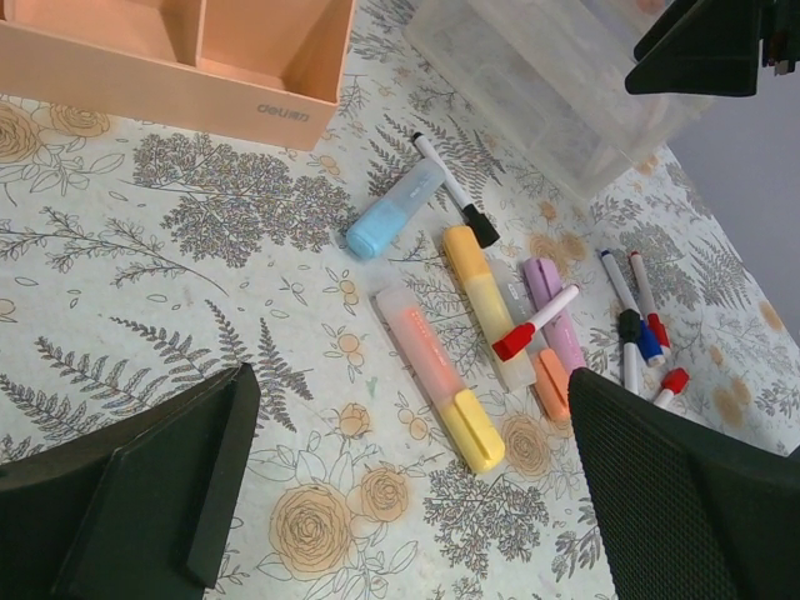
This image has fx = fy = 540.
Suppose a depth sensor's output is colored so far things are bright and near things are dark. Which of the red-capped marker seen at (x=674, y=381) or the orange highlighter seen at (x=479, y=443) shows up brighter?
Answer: the red-capped marker
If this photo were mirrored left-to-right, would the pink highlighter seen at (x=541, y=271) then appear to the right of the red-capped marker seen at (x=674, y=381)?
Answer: yes
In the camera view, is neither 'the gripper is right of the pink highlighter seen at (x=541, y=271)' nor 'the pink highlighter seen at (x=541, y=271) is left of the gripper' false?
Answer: no
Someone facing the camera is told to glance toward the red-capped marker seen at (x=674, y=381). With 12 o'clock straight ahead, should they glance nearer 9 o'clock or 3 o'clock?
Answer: 9 o'clock
